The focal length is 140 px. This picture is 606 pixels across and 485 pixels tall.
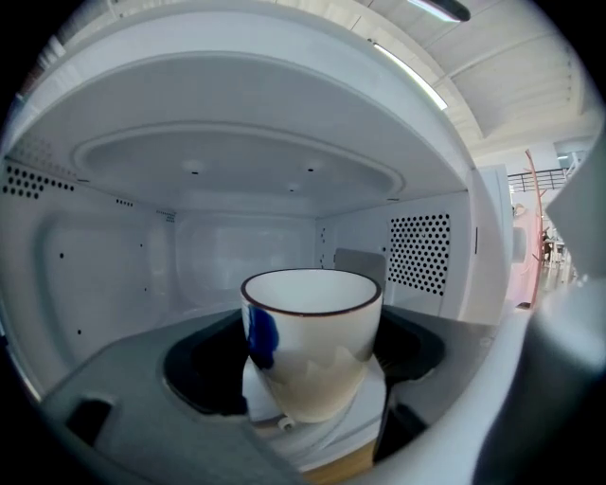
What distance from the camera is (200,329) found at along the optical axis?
0.061 m

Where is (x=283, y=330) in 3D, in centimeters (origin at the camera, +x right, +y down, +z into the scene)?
(-1.0, 4.3, 6.1)

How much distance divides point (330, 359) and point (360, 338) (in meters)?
0.019

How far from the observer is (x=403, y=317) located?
0.071 m

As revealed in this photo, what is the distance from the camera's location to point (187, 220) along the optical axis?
0.229 meters

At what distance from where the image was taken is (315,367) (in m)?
0.061

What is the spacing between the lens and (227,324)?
0.238 feet

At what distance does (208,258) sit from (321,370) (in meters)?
0.277

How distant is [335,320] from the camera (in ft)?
0.199

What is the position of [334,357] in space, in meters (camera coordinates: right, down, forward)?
(0.016, 0.062, 0.062)

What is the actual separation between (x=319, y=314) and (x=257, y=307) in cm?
3.1

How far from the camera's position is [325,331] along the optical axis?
60 mm

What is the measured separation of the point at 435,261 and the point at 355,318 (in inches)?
4.05

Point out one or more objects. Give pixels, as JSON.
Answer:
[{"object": "white turntable plate", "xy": [354, 421]}]

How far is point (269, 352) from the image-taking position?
6.5 centimetres
